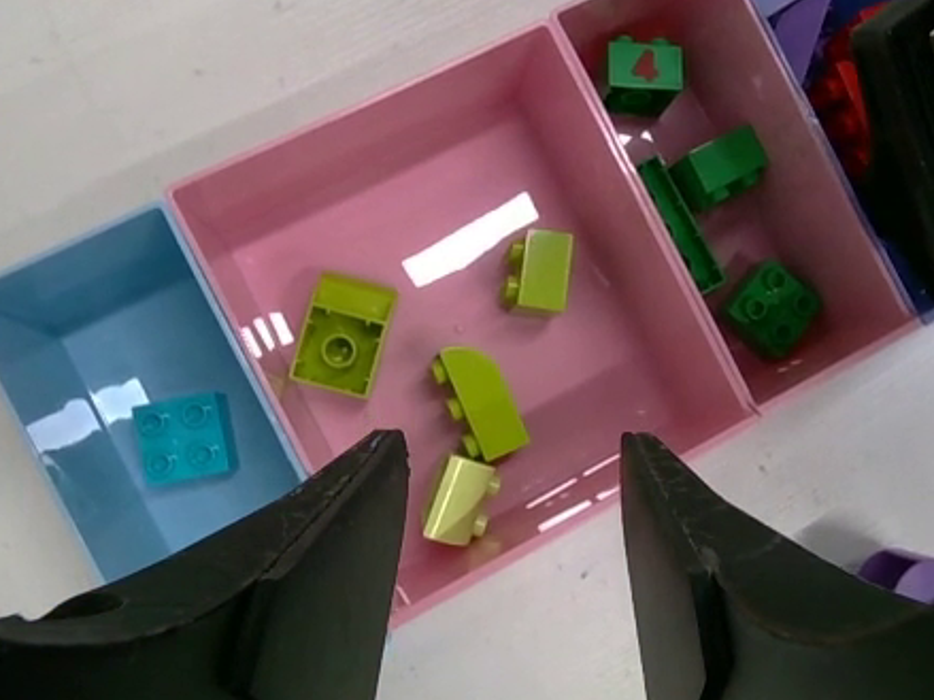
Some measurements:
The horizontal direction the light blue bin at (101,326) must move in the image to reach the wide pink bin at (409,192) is right.
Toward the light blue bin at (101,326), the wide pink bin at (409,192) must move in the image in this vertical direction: down.
